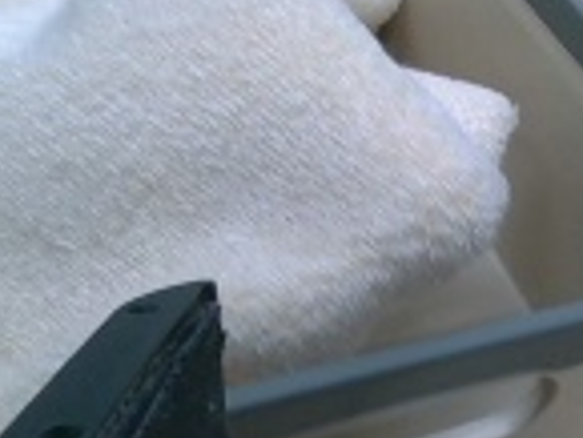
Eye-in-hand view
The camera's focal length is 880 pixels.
the surface at (186, 419) z-depth: 88 millimeters.
the surface at (420, 14) camera range: 304 millimeters.
viewer distance to the surface at (291, 247): 149 millimeters.
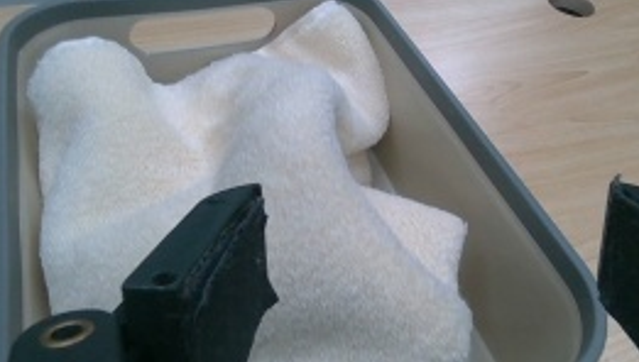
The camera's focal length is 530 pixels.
the surface at (603, 23) z-depth: 493 millimeters.
the surface at (432, 184) camera range: 281 millimeters.
viewer distance to the surface at (253, 1): 318 millimeters.
